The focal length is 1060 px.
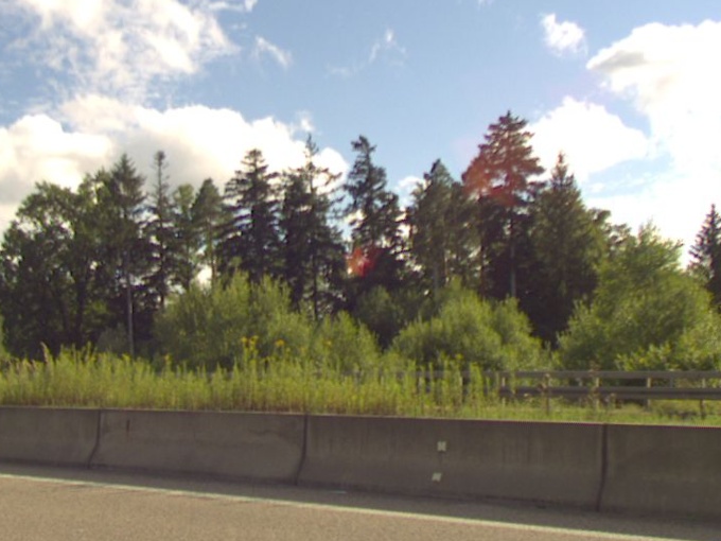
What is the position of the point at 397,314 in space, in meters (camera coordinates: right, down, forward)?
(2.50, 3.15, 78.83)

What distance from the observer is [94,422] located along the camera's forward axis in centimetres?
1422

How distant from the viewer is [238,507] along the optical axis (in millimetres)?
10467

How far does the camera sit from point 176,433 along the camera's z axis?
43.9 feet

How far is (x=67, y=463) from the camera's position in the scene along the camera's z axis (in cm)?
1416

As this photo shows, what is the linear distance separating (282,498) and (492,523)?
2674 mm

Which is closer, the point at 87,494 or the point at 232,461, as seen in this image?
the point at 87,494

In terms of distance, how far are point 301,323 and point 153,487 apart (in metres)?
30.8

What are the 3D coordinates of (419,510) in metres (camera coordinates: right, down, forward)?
(0.55, 2.27, 10.35)

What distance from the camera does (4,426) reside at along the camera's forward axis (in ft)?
50.0

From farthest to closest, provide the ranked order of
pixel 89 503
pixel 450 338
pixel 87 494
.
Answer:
pixel 450 338, pixel 87 494, pixel 89 503

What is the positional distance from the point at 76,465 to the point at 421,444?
5.23 meters

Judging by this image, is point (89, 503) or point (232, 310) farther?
point (232, 310)

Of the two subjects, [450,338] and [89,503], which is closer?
[89,503]

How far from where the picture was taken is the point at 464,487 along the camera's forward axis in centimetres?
1102

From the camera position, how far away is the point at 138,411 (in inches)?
569

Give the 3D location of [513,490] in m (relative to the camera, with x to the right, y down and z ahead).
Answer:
(1.49, 2.12, 10.71)

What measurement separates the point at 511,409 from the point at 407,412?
1.36 m

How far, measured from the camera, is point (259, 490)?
11927 mm

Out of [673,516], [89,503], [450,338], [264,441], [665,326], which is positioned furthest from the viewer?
[450,338]

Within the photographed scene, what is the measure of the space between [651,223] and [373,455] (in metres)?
30.9

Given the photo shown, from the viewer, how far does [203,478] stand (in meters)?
12.8

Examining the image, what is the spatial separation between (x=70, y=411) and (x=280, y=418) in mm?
3712
